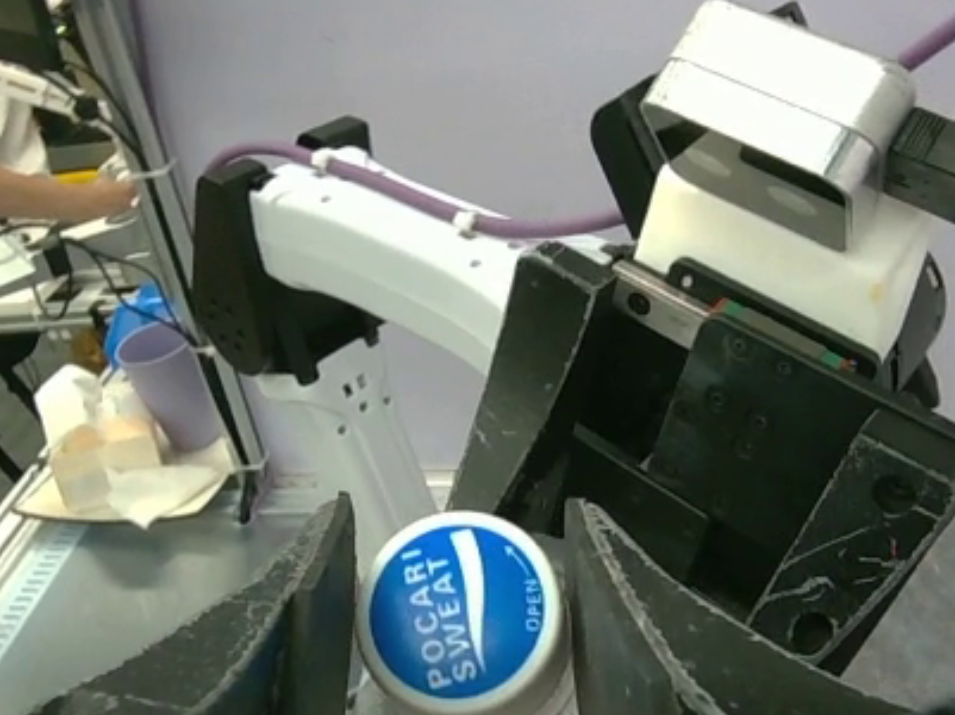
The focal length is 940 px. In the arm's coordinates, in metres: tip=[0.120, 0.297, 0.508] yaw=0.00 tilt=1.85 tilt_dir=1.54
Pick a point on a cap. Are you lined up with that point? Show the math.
Cap: pixel (460, 597)
Going straight down, the gripper lands: below the image
Gap right in the image ~ 0.000 m
Gap up in the image ~ -0.021 m (as if seen from straight overhead; perspective puts the point's pixel above the landing spot)
Image right, in the arm's axes = (cos(yaw), sin(yaw)) = (cos(0.00), sin(0.00)) = (1.000, 0.000)
Image up, in the arm's axes = (-sin(yaw), cos(yaw)) = (0.000, 1.000)
Move = gap right * image right + gap up * image up = 0.000 * (1.000, 0.000) + (-0.021) * (0.000, 1.000) = (0.000, -0.021) m
New position = tip + move = (0.120, 0.297) + (0.000, -0.021) = (0.120, 0.276) m
Length of the move = sqrt(0.000**2 + (-0.021)**2) = 0.021 m
Lined up (within 0.02 m)? 0.021 >= 0.02, so no
